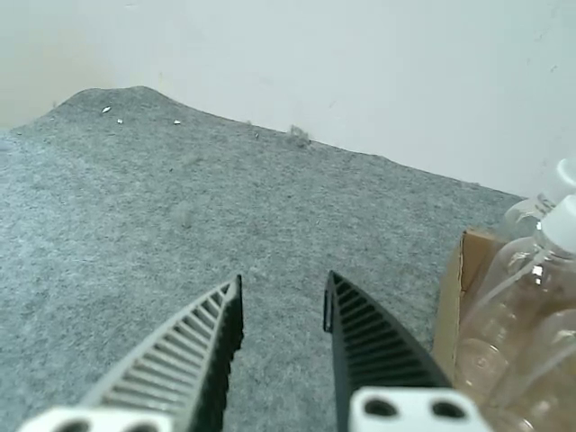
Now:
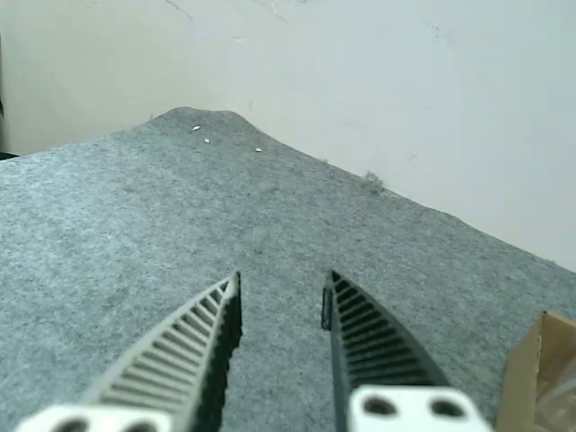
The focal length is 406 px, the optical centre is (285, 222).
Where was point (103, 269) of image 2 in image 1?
[18, 276]
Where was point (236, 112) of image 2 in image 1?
[147, 86]
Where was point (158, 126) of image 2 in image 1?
[64, 114]
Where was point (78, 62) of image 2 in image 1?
out of view
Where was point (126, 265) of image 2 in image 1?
[43, 267]
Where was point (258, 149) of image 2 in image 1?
[177, 122]
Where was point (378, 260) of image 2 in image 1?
[310, 212]
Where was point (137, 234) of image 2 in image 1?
[52, 232]
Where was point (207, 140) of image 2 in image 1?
[120, 121]
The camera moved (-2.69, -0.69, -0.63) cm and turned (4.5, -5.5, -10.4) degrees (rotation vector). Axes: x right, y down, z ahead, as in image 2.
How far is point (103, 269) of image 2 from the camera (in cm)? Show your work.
Same point in image 1: (18, 276)
Lens distortion: small
Corrected for the turn = (18, 276) rotated by (-4.5, 5.5, 10.4) degrees = (61, 261)
Disparity in x = 61 − 103 = -42 px
Pixels from centre = 61 − 285 = -224 px
Depth = (focal length × move right − pixels from centre × move ahead) ÷ disparity = (406 × (-2.69) − (-224) × (-0.63)) ÷ (-42) = (-1092.14 − 141.12) ÷ (-42) = -1233.26 ÷ (-42) = 29.4 cm
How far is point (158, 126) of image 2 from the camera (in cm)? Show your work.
Same point in image 1: (64, 114)
Lens distortion: small
Corrected for the turn = (64, 114) rotated by (-4.5, 5.5, 10.4) degrees = (134, 119)
Disparity in x = 134 − 158 = -24 px
Pixels from centre = 134 − 285 = -151 px
Depth = (focal length × move right − pixels from centre × move ahead) ÷ disparity = (406 × (-2.69) − (-151) × (-0.63)) ÷ (-24) = (-1092.14 − 95.13) ÷ (-24) = -1187.27 ÷ (-24) = 49.5 cm
